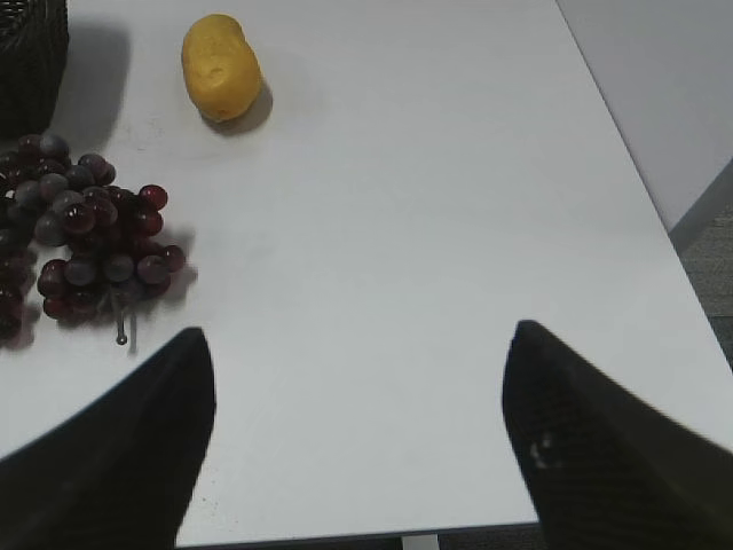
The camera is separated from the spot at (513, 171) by 45.1 cm.
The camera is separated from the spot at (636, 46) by 46.5 cm.
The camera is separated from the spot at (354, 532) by 29.5 cm.
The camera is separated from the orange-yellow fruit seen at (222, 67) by 42.2 cm.
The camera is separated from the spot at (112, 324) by 35.8 cm.
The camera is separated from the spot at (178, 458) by 9.9 cm.
